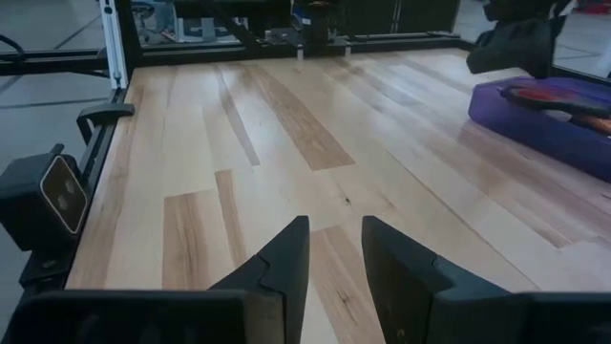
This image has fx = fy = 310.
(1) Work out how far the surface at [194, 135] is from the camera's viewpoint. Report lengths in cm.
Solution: 35.0 centimeters
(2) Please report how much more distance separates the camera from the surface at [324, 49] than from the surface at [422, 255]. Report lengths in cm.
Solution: 57.6 centimeters
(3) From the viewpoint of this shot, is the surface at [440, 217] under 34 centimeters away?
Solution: yes
